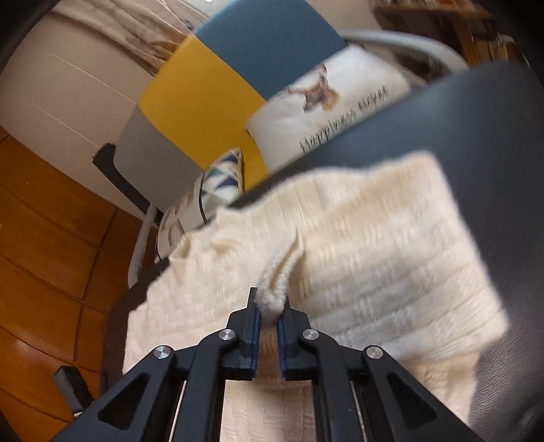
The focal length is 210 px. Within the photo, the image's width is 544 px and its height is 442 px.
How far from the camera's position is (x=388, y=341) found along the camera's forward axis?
0.293 feet

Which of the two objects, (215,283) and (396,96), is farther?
(396,96)

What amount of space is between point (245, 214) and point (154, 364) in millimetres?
197

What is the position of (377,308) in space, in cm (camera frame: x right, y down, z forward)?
(6.3, 4.0, 10.4)

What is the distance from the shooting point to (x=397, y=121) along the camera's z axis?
17.3cm

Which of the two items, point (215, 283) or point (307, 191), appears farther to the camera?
point (215, 283)

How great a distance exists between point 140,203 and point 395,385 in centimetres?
131.4

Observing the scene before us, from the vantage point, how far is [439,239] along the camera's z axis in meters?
0.089

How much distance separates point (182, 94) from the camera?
60.5 centimetres

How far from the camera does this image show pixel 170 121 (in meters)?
0.681

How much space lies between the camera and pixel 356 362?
64 mm

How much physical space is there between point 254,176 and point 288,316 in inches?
26.09

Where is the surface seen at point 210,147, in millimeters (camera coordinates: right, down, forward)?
(-228, -363, 765)

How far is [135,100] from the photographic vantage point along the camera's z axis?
30.18 inches

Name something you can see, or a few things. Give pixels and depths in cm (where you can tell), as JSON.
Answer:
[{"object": "desk", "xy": [492, 135]}, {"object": "orange wood floor", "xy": [44, 238]}, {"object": "sweater", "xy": [374, 255], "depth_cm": 12.1}]

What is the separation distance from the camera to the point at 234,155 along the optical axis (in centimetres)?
74.7

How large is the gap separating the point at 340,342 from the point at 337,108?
0.507m
